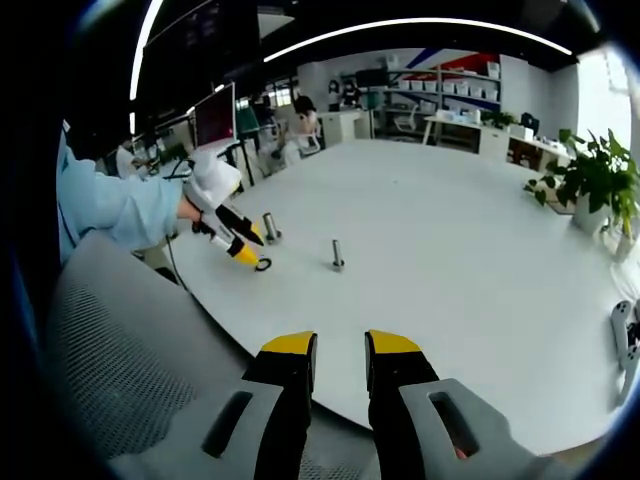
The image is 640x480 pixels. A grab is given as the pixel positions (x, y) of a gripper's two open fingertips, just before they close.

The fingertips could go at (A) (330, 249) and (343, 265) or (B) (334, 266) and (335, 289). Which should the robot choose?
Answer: A

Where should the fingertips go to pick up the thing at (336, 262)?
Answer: [[323, 256], [352, 256]]

